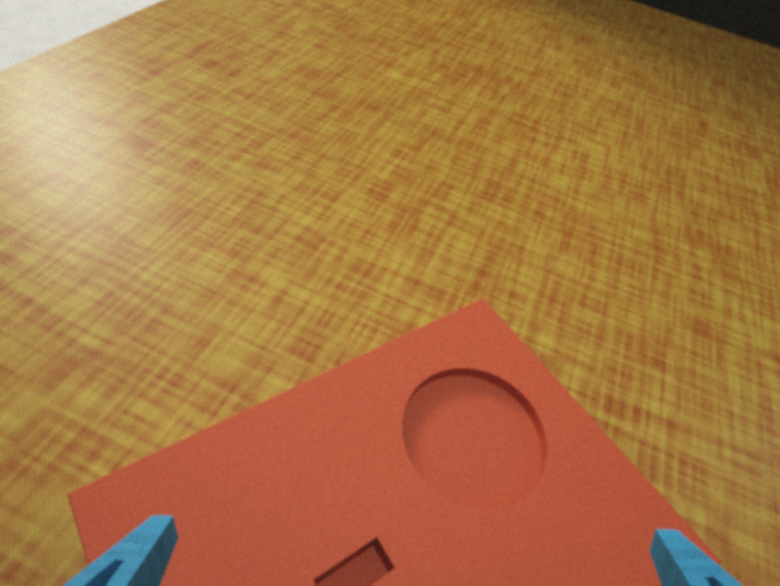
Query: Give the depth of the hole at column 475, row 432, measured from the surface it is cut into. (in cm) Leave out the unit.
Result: 0.5
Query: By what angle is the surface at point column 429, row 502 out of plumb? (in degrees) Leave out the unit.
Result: 90
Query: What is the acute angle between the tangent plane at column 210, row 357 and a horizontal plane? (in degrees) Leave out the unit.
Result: 0
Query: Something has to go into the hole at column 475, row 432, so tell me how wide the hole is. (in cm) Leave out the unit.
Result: 4.7
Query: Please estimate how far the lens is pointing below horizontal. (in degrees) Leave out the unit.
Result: 49
